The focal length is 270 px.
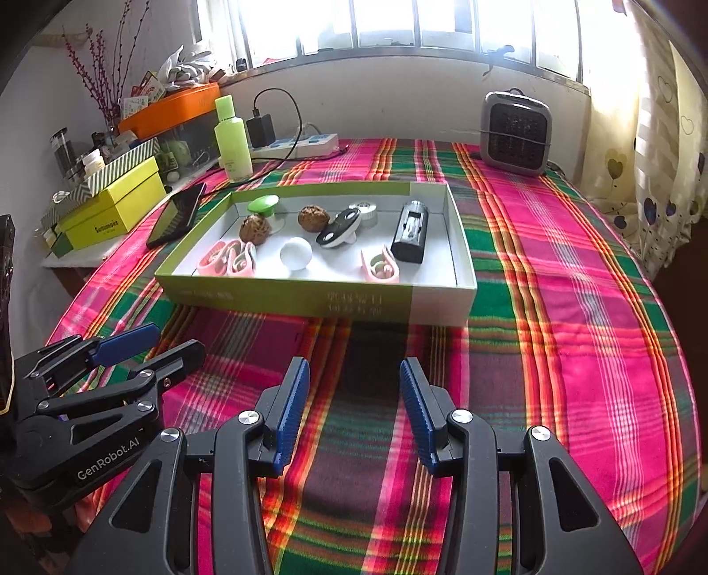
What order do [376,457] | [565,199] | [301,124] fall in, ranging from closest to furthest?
[376,457] < [565,199] < [301,124]

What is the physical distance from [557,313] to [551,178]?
0.343 metres

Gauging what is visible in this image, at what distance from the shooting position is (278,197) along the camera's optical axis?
255 mm

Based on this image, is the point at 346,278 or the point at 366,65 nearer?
the point at 346,278

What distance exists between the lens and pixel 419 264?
20.9 centimetres

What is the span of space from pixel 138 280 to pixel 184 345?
0.197m

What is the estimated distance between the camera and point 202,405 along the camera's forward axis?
5.64 inches

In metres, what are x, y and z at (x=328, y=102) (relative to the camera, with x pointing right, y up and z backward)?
(-0.056, 0.462, -0.525)

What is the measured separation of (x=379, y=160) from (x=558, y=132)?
0.490 m

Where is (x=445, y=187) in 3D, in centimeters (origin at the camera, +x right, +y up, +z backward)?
(9.1, 10.6, -23.8)

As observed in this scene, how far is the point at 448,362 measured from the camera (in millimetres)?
151

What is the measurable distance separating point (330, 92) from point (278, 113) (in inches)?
5.72

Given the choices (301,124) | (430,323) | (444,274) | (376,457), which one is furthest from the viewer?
(301,124)

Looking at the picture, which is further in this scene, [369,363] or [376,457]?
[369,363]

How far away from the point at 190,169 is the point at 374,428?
0.682m

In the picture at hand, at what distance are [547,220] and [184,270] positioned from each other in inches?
15.39

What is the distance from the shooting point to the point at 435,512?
94 mm

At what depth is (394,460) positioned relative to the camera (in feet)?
0.381

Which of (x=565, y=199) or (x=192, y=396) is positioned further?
(x=565, y=199)

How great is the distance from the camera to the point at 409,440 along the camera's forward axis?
12.2 centimetres

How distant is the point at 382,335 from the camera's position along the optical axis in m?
0.169

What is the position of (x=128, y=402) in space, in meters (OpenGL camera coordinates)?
(-0.098, -0.046, -0.083)

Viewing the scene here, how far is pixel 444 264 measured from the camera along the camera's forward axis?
8.12 inches
